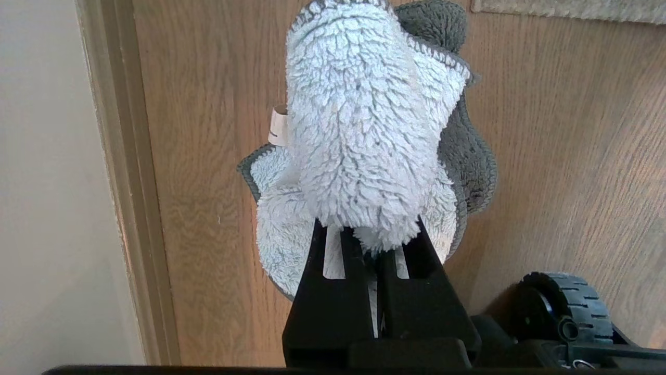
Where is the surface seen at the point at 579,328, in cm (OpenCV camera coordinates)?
(30.2, 16.4, 41.0)

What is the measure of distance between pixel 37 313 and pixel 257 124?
30.2cm

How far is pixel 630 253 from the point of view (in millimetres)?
522

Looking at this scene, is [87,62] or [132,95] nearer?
[87,62]

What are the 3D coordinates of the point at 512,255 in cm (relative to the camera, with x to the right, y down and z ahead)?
(28.2, 9.6, 52.8)

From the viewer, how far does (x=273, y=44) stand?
410mm

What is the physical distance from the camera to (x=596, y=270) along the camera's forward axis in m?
0.535

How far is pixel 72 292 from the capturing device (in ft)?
1.200

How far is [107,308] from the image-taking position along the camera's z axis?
427mm

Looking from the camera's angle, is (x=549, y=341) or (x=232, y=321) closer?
(x=549, y=341)

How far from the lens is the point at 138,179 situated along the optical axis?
1.433 ft

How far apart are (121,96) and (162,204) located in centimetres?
16.7

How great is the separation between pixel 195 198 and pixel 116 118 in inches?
5.86

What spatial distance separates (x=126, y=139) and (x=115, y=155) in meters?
0.024

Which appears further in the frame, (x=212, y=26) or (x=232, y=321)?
(x=232, y=321)

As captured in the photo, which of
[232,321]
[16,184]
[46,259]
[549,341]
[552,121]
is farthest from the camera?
[232,321]

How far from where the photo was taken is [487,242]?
520 mm

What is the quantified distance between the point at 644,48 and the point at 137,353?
791 millimetres

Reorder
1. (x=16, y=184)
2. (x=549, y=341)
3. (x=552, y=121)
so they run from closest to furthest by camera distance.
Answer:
(x=16, y=184) → (x=549, y=341) → (x=552, y=121)

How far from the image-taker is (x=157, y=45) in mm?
408

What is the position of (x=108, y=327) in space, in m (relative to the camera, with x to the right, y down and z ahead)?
(-0.285, 0.170, 0.431)

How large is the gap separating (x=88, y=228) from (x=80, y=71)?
0.168 metres

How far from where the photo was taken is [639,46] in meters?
0.408
